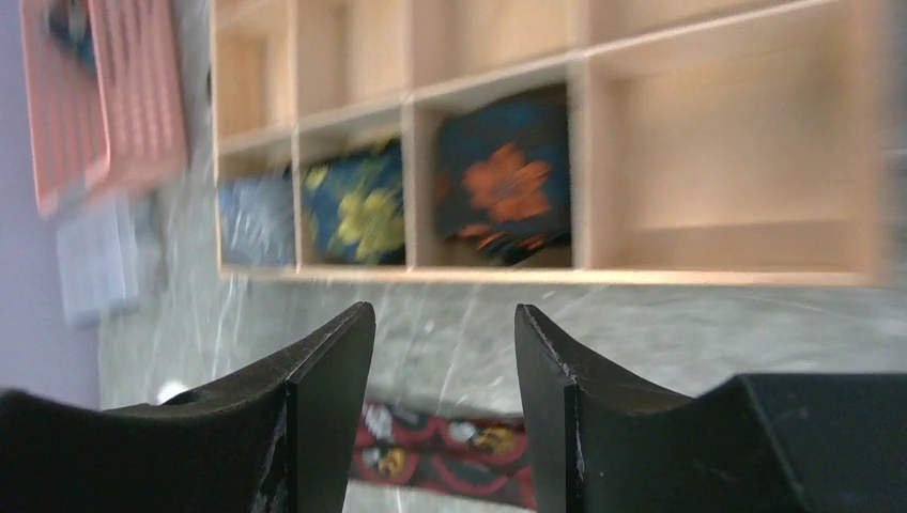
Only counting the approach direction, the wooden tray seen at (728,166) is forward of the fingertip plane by 104 mm.
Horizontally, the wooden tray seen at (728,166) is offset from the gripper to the right.
